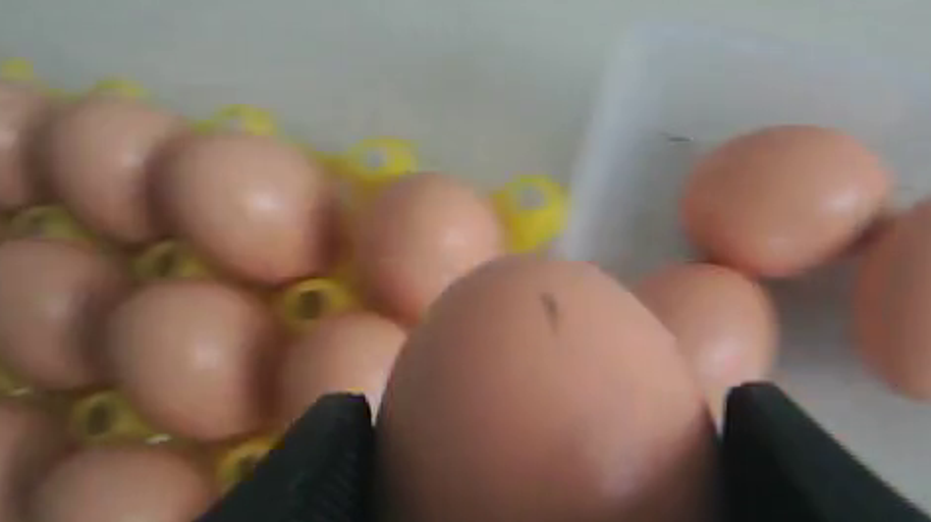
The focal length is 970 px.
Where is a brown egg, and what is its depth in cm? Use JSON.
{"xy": [778, 199], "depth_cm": 25.9}
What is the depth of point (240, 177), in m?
0.268
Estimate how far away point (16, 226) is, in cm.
30.2
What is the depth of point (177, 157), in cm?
27.1
